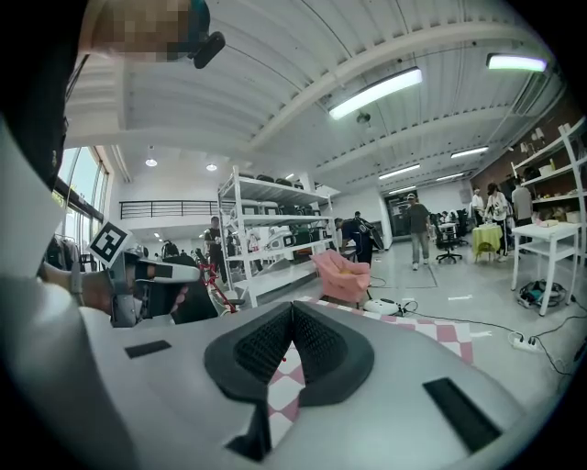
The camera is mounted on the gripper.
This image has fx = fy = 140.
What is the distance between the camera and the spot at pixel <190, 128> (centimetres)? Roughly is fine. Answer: 148
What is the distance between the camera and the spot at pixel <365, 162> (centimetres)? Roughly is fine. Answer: 348
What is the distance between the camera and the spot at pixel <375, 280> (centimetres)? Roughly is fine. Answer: 257
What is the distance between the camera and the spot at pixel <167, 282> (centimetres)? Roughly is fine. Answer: 16
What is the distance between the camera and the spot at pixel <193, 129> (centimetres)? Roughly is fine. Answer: 154
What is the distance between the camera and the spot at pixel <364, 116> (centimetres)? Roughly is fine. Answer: 136
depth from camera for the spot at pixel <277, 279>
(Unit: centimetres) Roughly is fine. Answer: 173
